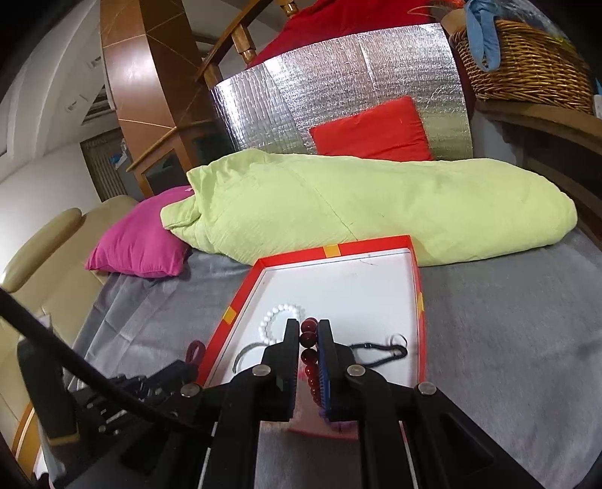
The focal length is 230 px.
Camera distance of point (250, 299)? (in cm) 37.7 centimeters
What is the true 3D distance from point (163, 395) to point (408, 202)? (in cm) 36.5 centimeters
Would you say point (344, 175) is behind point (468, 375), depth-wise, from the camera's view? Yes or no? yes
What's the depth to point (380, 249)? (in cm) 33.4 centimeters
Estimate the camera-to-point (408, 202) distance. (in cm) 30.4 centimeters
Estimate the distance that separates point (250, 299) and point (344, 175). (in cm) 25.6 centimeters
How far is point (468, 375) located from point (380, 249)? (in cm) 21.8 centimeters
